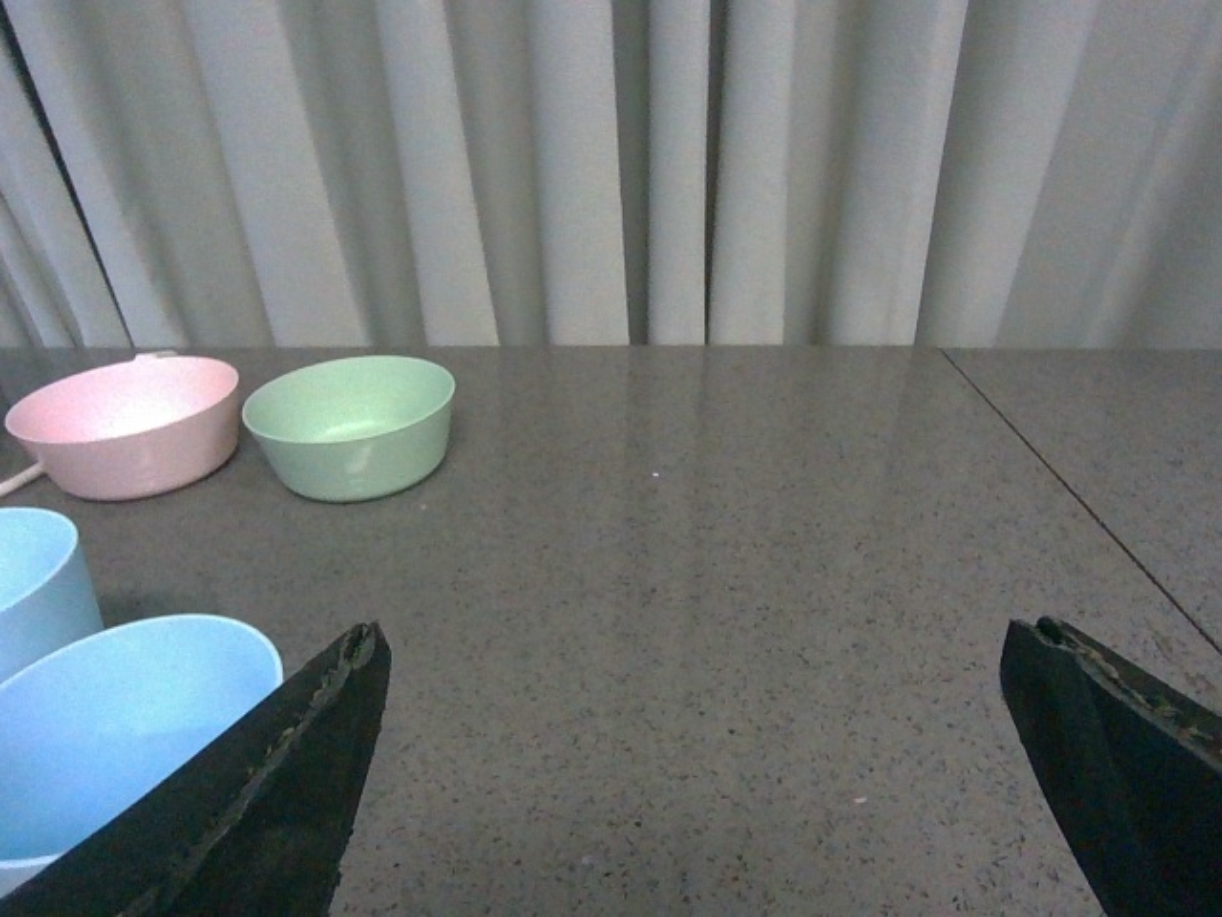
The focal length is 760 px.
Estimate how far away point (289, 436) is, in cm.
45.5
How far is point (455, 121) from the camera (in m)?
0.540
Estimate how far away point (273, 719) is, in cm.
7.7
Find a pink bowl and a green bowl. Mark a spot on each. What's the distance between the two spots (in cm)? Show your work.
Pink bowl: at (90, 449), depth ≈ 39.1 cm
Green bowl: at (358, 453), depth ≈ 39.1 cm
Offset in the image plane ≈ 14.0 cm
Depth offset = 39.1 - 39.1 = 0.0 cm
Total distance = sqrt(offset in the image plane^2 + depth offset^2) = sqrt(14.0^2 + 0.0^2) = 14.0 cm
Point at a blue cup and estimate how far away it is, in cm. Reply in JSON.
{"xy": [111, 711], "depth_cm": 21.0}
